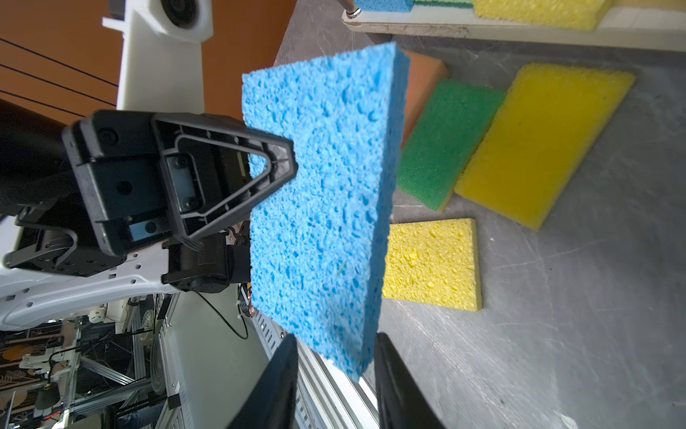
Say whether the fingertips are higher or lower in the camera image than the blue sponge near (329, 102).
Lower
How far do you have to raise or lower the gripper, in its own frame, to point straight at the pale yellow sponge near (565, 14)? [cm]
Up 12cm
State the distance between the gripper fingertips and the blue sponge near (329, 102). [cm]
About 9cm
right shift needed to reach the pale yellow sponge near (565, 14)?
Yep
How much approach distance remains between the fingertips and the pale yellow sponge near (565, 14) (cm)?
About 12cm
